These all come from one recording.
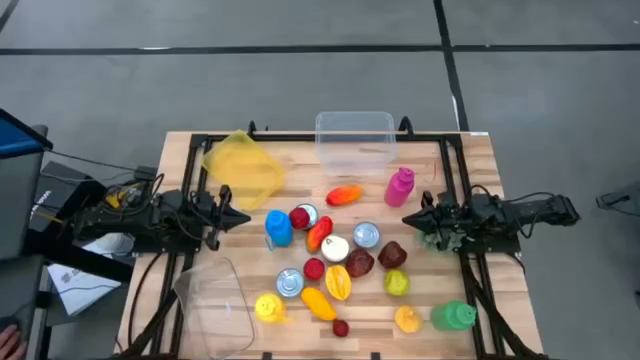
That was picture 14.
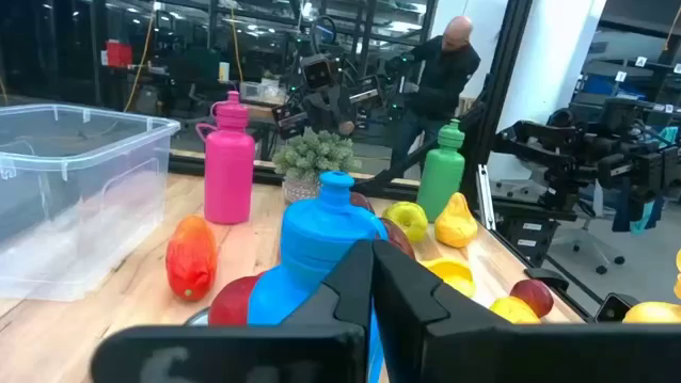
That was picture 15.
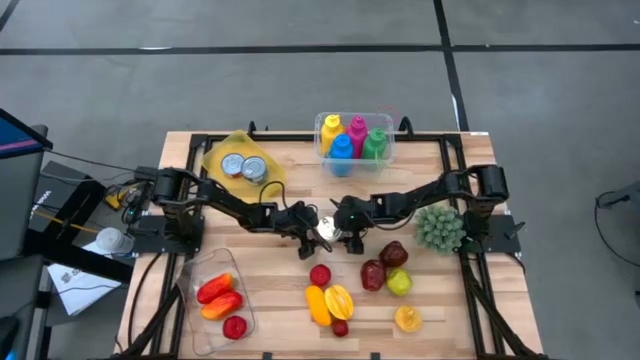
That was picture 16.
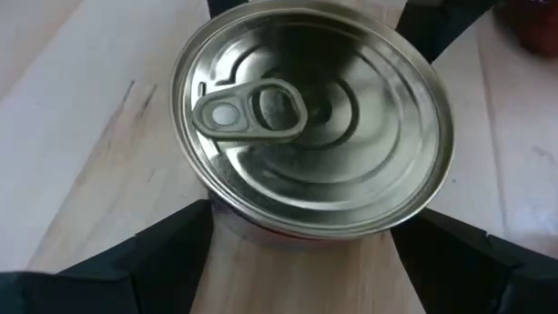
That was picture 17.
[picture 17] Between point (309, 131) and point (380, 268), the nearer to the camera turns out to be point (309, 131).
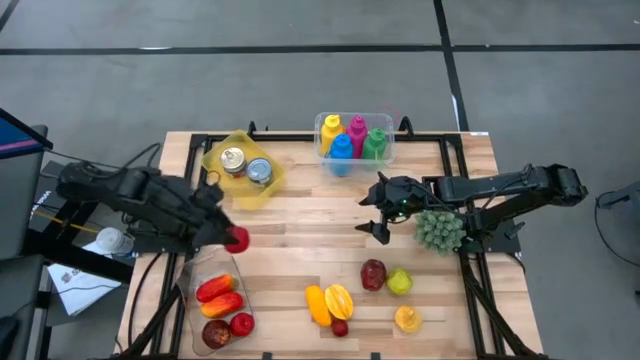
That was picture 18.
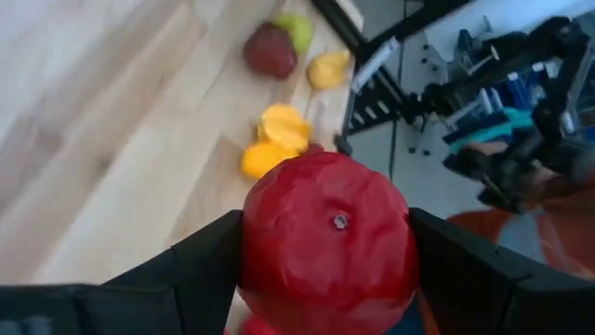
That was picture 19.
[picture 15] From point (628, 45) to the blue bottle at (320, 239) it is 4732 millimeters.
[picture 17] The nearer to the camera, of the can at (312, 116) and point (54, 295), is point (54, 295).
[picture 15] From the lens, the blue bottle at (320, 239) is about 123 millimeters away.
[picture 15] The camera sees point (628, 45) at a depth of 3496 millimeters.
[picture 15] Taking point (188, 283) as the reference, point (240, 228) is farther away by 165 millimeters.
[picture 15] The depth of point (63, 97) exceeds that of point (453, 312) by 3791 millimeters.
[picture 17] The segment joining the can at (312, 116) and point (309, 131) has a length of 5 millimeters.
